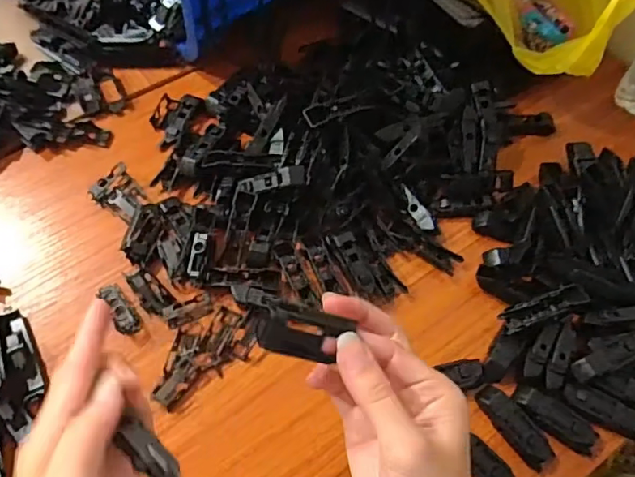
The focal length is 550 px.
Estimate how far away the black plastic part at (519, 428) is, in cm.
40.4
